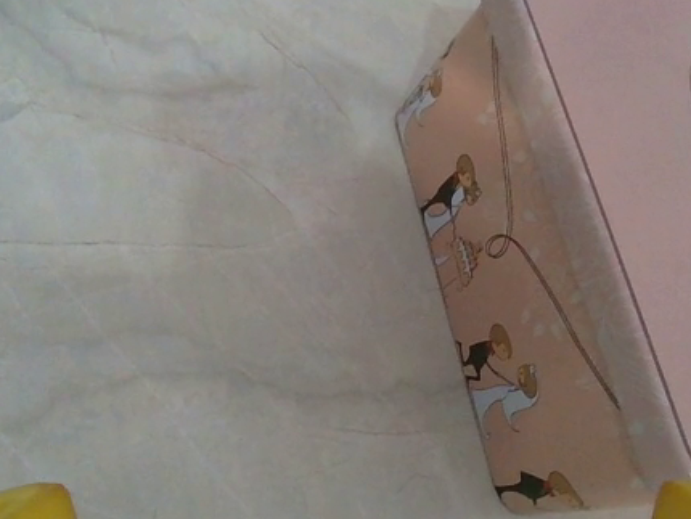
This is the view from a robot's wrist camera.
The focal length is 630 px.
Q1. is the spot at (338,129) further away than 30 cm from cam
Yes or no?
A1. No

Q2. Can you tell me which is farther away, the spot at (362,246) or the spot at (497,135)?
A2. The spot at (362,246)

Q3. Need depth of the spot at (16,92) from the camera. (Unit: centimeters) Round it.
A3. 21 cm

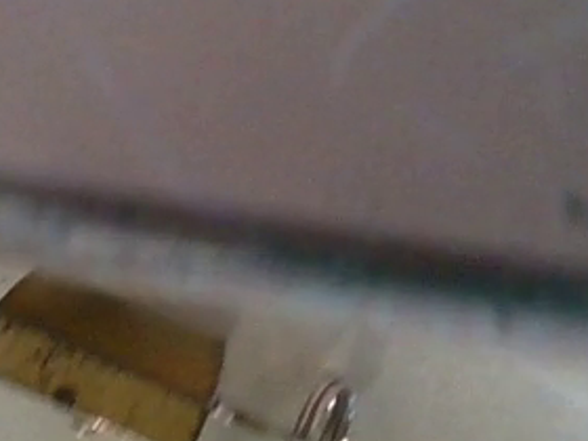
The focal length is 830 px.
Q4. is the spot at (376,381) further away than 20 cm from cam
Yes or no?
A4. No

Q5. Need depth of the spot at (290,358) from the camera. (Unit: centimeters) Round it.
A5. 11 cm

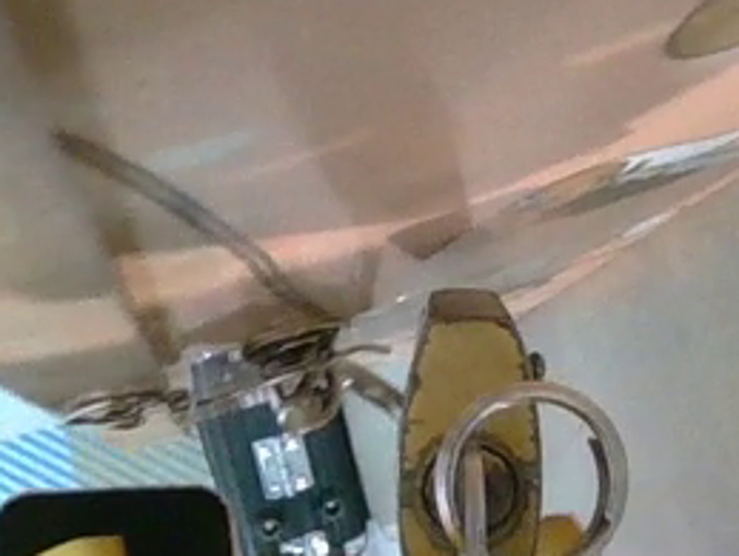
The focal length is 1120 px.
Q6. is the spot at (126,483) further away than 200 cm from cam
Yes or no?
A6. No

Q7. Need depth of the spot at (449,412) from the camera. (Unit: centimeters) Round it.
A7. 11 cm

